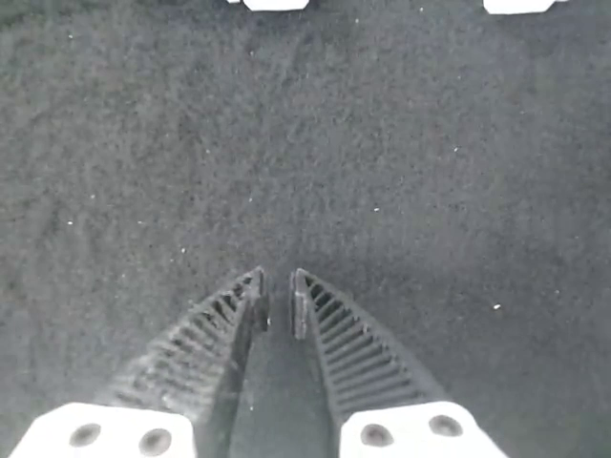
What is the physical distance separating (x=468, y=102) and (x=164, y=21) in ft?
0.339

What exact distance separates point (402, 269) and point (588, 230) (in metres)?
0.059

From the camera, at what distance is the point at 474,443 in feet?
0.237

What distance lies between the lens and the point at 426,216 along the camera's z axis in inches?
5.24

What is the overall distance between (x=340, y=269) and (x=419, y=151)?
45mm

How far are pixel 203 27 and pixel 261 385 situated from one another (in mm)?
118

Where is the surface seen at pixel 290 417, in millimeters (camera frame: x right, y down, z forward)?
(-3, 60, 135)

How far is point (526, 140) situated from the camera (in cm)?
13.8

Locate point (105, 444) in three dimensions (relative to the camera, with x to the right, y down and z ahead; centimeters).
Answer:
(-3.1, 3.6, 7.0)

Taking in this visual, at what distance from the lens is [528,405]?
12.8 centimetres

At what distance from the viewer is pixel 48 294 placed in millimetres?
141

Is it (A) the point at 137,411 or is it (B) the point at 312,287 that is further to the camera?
(B) the point at 312,287

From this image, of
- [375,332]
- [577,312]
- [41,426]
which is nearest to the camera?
[41,426]

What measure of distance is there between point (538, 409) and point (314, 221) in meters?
0.086

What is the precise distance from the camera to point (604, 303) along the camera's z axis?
0.435ft

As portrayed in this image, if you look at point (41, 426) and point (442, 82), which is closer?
point (41, 426)

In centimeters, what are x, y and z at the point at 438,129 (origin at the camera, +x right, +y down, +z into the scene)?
(4.5, -3.0, 14.0)

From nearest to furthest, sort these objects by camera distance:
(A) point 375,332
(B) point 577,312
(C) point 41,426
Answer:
(C) point 41,426, (A) point 375,332, (B) point 577,312

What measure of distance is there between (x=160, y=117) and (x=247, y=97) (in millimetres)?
30

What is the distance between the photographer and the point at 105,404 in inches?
3.15

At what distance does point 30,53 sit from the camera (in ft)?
0.483

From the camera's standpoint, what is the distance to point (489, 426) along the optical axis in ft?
0.419
